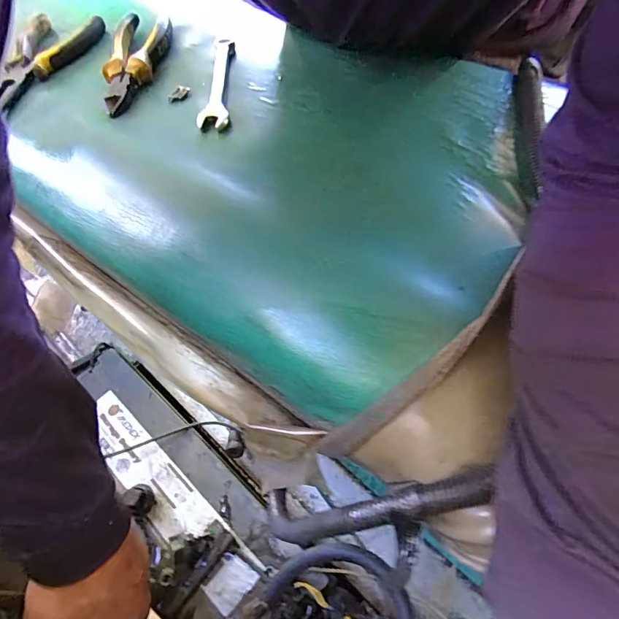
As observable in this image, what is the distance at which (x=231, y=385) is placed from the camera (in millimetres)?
312

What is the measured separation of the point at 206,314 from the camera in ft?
0.944

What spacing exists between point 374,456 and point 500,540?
7.7 cm

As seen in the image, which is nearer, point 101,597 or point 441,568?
point 101,597

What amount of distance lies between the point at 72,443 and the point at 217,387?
10.3 cm

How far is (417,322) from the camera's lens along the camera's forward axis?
254mm

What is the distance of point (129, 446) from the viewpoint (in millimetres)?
510

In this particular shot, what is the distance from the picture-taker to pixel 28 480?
0.263m

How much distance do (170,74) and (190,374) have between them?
11.66 inches

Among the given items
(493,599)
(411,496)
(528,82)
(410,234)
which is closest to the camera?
(493,599)

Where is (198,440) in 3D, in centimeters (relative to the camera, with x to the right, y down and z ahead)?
(-12.9, 15.2, 50.7)

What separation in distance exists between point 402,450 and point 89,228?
28.1 cm

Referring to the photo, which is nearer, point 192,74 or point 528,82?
point 528,82

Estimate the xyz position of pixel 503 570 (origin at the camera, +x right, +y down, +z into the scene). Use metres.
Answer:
(0.081, 0.109, 0.183)

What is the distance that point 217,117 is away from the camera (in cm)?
35.8

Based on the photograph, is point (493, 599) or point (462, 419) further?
point (462, 419)

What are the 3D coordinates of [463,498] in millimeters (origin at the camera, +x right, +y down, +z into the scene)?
(76, 94, 217)

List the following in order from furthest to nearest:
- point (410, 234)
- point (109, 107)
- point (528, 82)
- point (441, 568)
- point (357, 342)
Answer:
point (441, 568) → point (109, 107) → point (528, 82) → point (410, 234) → point (357, 342)

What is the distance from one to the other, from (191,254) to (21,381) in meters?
0.127

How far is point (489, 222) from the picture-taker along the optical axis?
297mm

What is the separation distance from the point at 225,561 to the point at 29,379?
279mm

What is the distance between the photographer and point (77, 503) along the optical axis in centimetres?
30.0

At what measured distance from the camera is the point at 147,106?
0.400 metres
